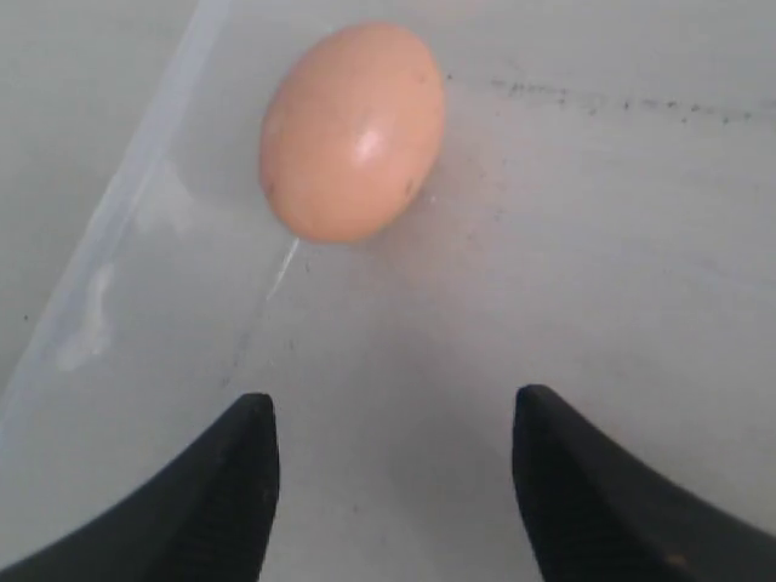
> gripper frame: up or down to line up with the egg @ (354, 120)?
Up
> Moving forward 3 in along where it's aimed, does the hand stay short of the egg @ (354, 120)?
No
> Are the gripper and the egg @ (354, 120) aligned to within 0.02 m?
No
